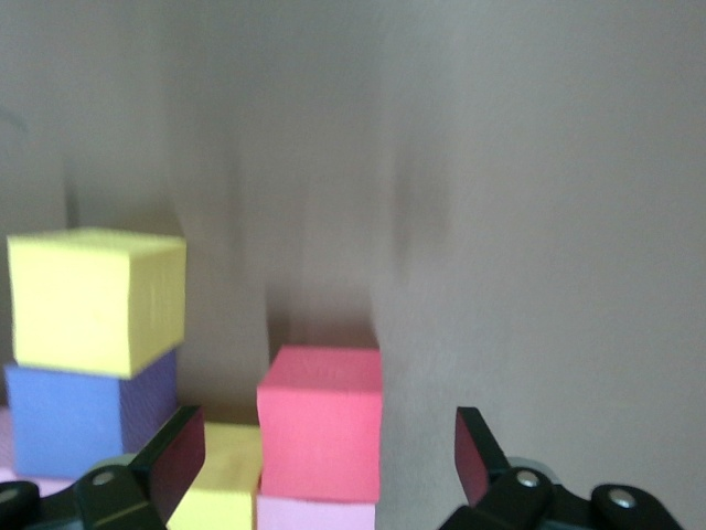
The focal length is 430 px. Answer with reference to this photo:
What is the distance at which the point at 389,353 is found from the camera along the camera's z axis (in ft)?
0.85

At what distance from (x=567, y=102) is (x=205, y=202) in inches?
8.32

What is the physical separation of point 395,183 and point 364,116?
0.04 m

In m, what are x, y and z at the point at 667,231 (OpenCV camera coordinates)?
(0.178, -0.022, 0.242)

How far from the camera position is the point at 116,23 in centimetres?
23.5

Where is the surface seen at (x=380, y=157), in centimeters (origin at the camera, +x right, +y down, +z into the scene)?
(1.3, -6.3, 24.2)

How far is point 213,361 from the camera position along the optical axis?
0.875 ft

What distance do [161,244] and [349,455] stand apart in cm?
15.0

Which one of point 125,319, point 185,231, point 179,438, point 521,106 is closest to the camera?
point 179,438

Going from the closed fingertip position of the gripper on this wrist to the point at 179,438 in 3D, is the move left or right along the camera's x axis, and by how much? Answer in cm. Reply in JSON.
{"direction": "left", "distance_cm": 4.4}

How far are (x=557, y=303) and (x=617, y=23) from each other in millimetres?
154

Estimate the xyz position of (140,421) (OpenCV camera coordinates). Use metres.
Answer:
(-0.118, 0.083, 0.233)

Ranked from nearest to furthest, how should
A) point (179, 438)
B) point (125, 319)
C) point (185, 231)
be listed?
point (179, 438) < point (125, 319) < point (185, 231)

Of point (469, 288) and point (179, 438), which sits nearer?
point (179, 438)

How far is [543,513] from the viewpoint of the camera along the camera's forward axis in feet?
0.31

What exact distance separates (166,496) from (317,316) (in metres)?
0.15

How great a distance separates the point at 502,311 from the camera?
0.25 m

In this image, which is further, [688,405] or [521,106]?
[688,405]

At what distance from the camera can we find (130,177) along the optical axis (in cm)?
25.0

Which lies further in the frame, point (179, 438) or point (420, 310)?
point (420, 310)

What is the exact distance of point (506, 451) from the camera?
27.0 cm

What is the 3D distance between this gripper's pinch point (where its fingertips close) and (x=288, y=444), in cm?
4.8

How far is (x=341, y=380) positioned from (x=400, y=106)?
0.15 metres

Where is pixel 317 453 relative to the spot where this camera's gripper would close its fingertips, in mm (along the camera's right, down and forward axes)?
(-8, 24, 37)

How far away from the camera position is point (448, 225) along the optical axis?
0.25 meters

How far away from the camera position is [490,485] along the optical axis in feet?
0.35

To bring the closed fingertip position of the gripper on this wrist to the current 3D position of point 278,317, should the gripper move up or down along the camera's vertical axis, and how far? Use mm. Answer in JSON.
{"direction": "up", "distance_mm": 33}
